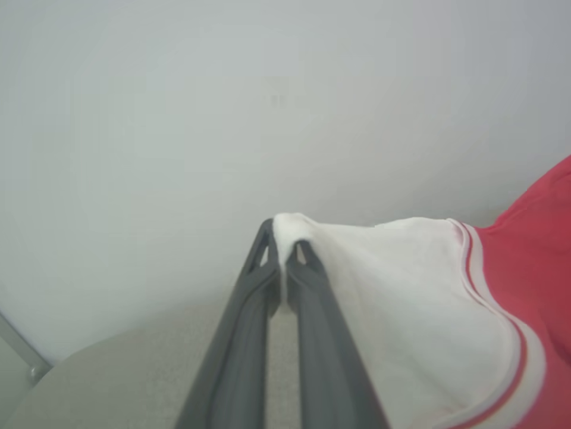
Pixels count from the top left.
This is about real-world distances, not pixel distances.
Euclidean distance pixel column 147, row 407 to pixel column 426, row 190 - 59 cm
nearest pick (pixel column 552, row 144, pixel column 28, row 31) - pixel column 28, row 31
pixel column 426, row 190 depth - 60 cm
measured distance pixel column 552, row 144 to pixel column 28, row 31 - 97 cm
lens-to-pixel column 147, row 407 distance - 31 cm
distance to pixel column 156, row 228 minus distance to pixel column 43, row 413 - 21 cm
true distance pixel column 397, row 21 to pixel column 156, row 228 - 56 cm
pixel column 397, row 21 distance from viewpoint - 47 cm
